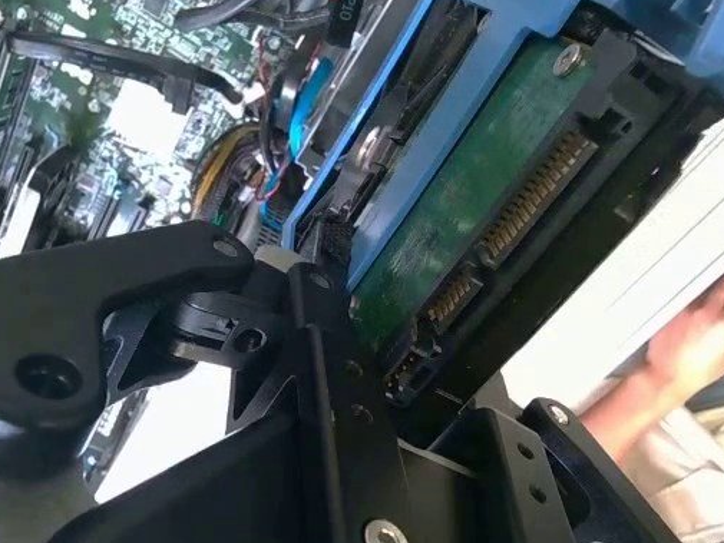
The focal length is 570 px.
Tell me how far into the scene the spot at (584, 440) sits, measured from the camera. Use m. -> 0.114 metres
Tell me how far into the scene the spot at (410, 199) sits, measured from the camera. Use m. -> 0.124 metres
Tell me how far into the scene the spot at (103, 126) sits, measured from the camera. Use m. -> 0.380 metres
